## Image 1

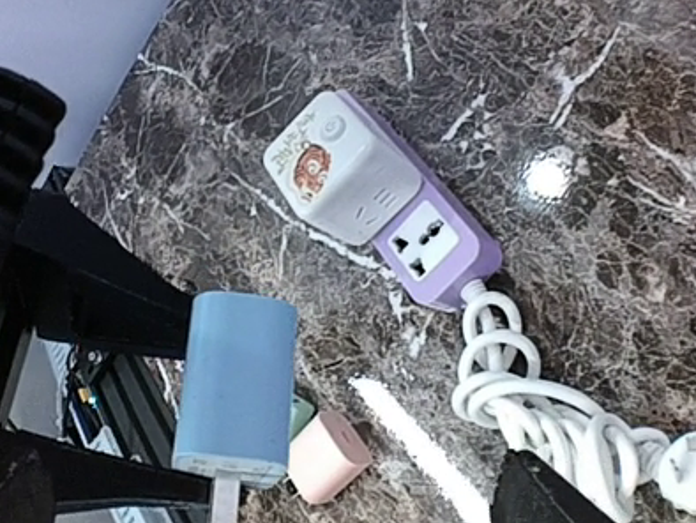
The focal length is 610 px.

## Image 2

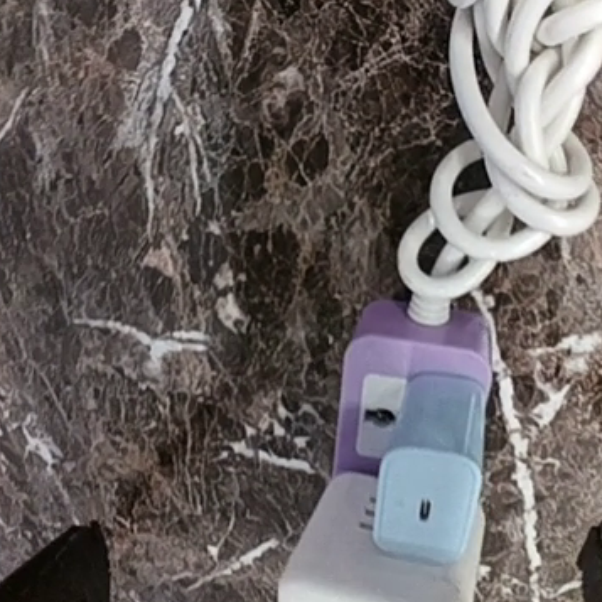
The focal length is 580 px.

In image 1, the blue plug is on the left.
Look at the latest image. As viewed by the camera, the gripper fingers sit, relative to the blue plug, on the left.
